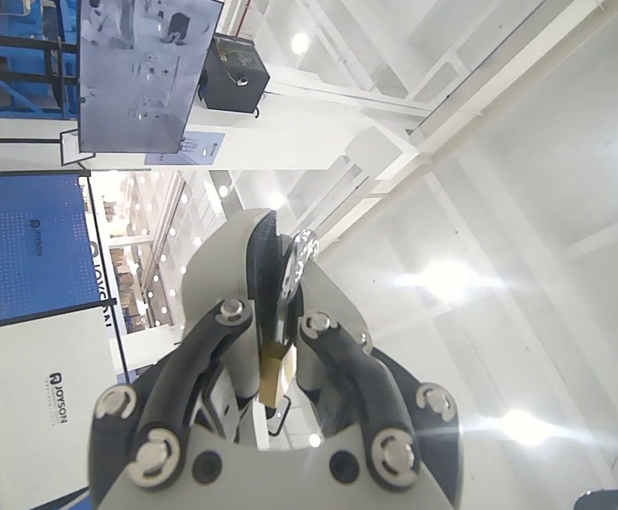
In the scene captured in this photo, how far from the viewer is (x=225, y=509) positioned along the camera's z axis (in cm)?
6.3

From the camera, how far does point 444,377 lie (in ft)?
12.67

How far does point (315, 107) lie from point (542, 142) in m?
2.16

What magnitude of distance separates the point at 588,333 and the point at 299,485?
362.7 cm

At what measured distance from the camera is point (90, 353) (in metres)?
2.09

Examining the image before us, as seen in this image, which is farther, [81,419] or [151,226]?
[151,226]

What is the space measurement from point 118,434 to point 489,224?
3820 mm

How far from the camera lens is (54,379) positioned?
192.4cm

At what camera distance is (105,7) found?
1464 millimetres

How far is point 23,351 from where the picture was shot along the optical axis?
1.90 metres

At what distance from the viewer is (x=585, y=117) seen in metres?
2.73

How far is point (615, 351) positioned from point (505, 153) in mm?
1996

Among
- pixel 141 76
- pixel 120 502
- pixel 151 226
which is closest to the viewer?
pixel 120 502

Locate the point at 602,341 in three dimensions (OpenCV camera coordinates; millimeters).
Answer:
(2404, 708, 2717)

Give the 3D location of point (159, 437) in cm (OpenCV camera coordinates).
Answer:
(-3.4, 4.1, 7.1)

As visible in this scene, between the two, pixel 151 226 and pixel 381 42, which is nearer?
pixel 381 42

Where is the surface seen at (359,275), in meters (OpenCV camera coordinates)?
(0.746, 0.292, 4.869)

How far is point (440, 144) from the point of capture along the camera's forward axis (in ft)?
10.87

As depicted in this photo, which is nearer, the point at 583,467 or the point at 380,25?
the point at 583,467

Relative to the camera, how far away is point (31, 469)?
5.367ft

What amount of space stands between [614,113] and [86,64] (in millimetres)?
3760

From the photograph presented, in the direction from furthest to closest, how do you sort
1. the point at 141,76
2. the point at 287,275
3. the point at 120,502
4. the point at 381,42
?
the point at 381,42 → the point at 141,76 → the point at 287,275 → the point at 120,502

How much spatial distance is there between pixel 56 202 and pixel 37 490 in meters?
1.92
